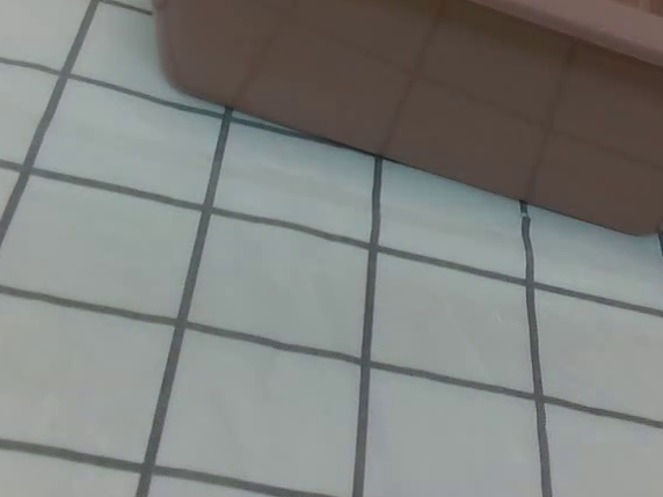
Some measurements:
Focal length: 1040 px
<question>The box at (514,77) — depth? Roughly is fine.</question>
<answer>Approx. 271 millimeters.</answer>
<question>please estimate depth for the point at (403,484)
Roughly is fine.</question>
<answer>Approx. 247 millimeters.</answer>
<question>need distance the point at (465,24) to the point at (9,330)
Roughly is fine.</question>
<answer>Approx. 131 millimeters.</answer>
